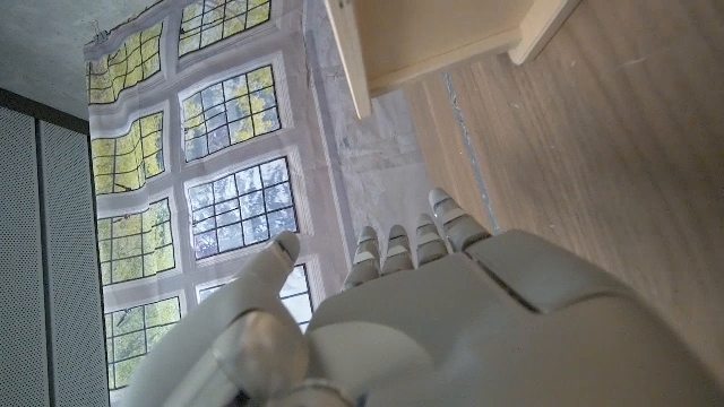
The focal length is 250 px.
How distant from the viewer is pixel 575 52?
12.3 cm

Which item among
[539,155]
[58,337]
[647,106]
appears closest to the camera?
[647,106]

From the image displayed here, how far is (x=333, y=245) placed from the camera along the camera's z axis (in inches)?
21.53

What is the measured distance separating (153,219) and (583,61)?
849 millimetres

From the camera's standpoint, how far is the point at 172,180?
0.652m

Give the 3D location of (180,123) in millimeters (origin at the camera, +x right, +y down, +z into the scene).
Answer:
(-470, -212, 672)

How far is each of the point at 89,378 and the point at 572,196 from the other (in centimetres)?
178.9

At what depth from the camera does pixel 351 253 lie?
54.1 cm

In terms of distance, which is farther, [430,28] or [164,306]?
[164,306]

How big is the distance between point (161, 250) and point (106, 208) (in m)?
0.220

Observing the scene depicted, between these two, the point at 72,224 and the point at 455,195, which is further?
the point at 72,224

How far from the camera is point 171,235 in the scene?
0.637 metres

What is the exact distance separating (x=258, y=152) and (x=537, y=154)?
1.867 ft

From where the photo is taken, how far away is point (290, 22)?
643mm

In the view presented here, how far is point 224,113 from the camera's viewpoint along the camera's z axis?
640 millimetres

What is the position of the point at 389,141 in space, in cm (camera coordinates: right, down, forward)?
(7.5, -14.2, 57.0)

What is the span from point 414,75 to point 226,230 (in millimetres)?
576

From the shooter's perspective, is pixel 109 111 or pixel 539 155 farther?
pixel 109 111

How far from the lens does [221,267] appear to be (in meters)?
0.587

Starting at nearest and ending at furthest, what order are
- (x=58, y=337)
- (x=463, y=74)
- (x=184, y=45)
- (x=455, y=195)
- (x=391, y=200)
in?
(x=463, y=74), (x=455, y=195), (x=391, y=200), (x=184, y=45), (x=58, y=337)

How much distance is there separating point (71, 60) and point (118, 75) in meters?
0.570

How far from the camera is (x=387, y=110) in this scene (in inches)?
22.95

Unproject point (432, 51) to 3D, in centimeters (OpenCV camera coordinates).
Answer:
(4.2, -8.1, 14.0)
